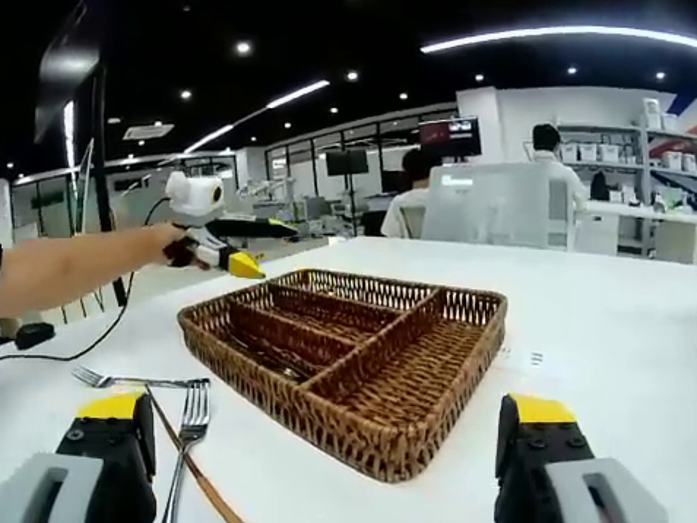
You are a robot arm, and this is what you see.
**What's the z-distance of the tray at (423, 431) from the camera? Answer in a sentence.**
In this image, the depth of the tray at (423, 431) is roughly 158 mm.

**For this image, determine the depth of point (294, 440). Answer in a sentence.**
From the lens, point (294, 440) is about 217 mm away.

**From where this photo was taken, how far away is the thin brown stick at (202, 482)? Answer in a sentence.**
The z-distance from the camera to the thin brown stick at (202, 482) is 161 mm.

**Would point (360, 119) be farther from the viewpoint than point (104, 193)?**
yes

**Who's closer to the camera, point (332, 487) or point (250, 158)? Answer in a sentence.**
In this photo, of point (332, 487) and point (250, 158), the one closer to the camera is point (332, 487).

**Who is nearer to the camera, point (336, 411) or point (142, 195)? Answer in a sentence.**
Weighing point (336, 411) against point (142, 195) for camera distance, the nearer is point (336, 411).

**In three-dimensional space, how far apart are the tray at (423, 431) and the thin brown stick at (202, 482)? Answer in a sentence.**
In the real scene, the tray at (423, 431) and the thin brown stick at (202, 482) are separated by 158 mm, point to point.

